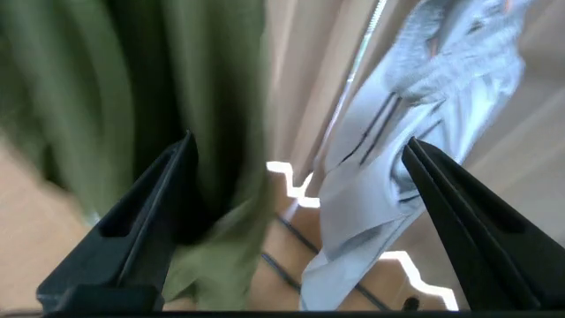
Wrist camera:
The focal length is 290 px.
**Camera-wise, the surface at (x=395, y=275) or the surface at (x=521, y=158), which is closer? Answer in a sentence.**
Of the surface at (x=521, y=158) and the surface at (x=395, y=275), the one nearer the lens is the surface at (x=521, y=158).

**closest to cam between the surface at (x=518, y=124) and the surface at (x=508, y=69)? Answer in a sentence.**
Of the surface at (x=518, y=124) and the surface at (x=508, y=69), the lower depth value goes to the surface at (x=508, y=69).

**How far back from the lens is the surface at (x=496, y=54)? Answer in a sentence.**
The estimated depth of the surface at (x=496, y=54) from the camera is 25.4 centimeters.

**Between the surface at (x=395, y=275) and the surface at (x=521, y=158), how far is it? Answer in a sentence.**
Taking depth into account, the surface at (x=521, y=158) and the surface at (x=395, y=275) are 63.2 centimeters apart.

**Is it the case that the surface at (x=299, y=61) is closer to the camera than the surface at (x=550, y=51)? Yes or no?**
No

**What distance separates the surface at (x=508, y=69) from the surface at (x=299, y=61)? Answer in a sentence.**
As the crow flies, the surface at (x=508, y=69) to the surface at (x=299, y=61) is 59.3 centimeters.

